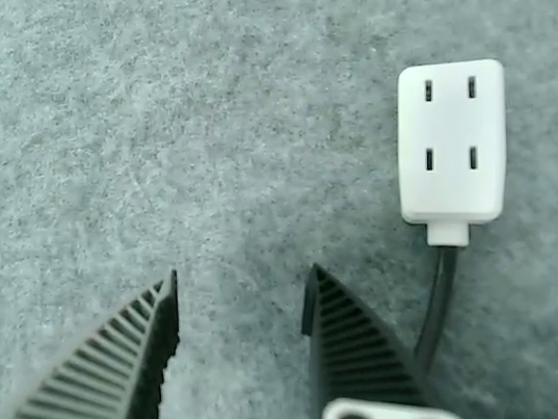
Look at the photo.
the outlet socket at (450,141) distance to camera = 142 mm.
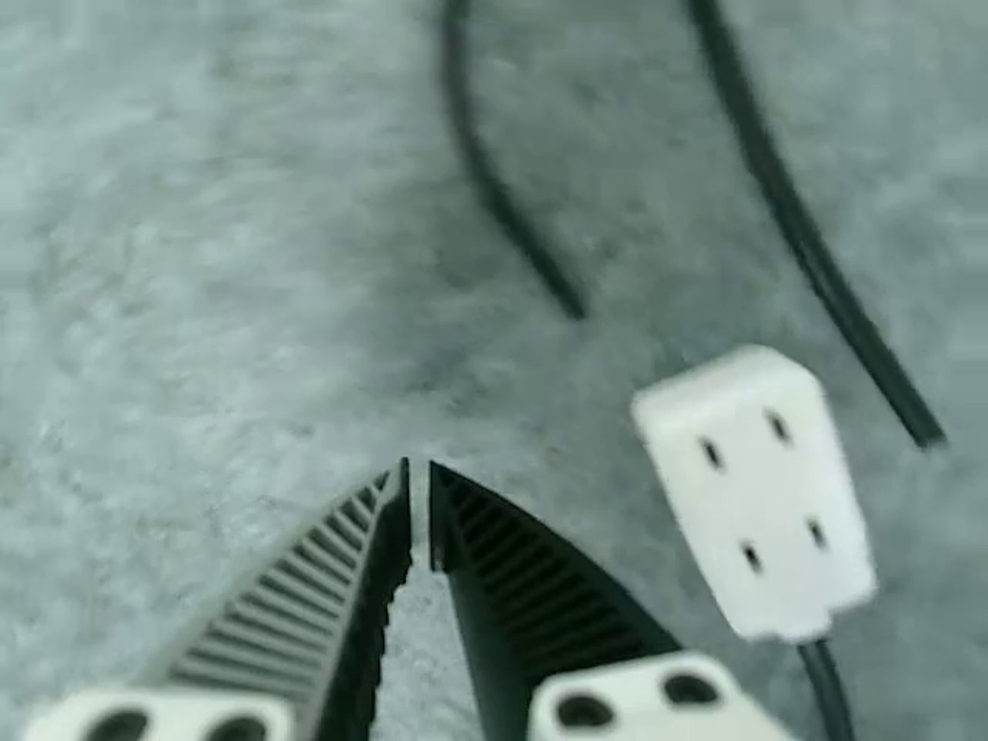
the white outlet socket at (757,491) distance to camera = 120 mm.
